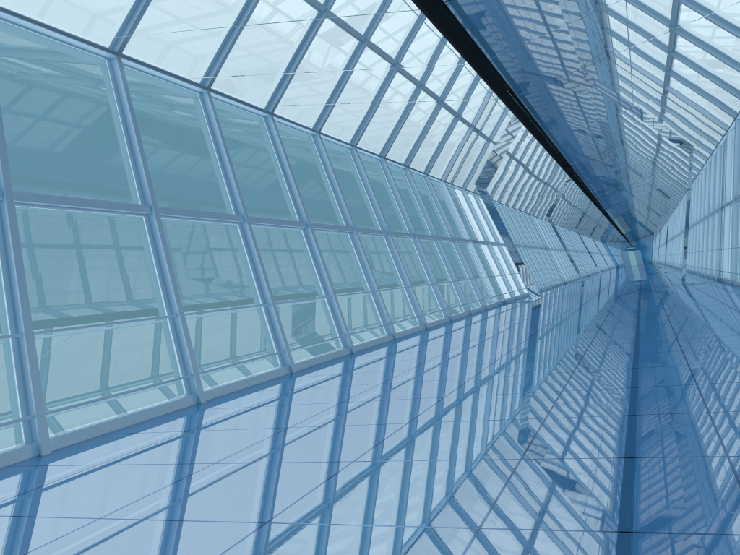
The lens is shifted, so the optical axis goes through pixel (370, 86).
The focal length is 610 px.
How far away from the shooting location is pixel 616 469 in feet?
9.79

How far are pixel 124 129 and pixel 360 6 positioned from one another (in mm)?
3958

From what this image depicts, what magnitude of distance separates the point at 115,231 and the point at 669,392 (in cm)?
4853

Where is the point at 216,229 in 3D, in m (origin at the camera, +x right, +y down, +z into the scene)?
(-10.57, 9.81, 42.10)

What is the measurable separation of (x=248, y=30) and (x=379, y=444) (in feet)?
15.0

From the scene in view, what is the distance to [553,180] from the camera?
20.0 metres

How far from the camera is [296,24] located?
6827mm

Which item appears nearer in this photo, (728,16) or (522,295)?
(728,16)

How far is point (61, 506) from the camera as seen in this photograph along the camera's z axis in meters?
3.45

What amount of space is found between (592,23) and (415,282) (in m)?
26.0

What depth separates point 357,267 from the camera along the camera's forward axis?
32928mm

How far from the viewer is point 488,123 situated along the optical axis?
11.6 m

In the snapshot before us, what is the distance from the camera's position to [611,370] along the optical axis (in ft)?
18.8

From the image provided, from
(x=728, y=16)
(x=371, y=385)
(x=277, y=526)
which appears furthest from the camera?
(x=728, y=16)

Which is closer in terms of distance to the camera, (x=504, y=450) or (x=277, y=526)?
(x=277, y=526)

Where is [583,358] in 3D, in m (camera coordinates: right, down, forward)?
(2.33, 2.96, 6.68)

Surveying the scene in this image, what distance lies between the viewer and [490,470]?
10.5 feet

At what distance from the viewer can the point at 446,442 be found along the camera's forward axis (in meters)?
3.85

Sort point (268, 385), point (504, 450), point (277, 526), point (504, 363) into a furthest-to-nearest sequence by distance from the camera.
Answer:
1. point (268, 385)
2. point (504, 363)
3. point (504, 450)
4. point (277, 526)

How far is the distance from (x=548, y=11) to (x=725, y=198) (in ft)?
51.4

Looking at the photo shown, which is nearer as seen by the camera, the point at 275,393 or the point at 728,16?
the point at 275,393

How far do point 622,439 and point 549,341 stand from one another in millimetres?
5475

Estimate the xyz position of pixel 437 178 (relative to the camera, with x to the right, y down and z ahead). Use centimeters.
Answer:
(242, 329, 2189)
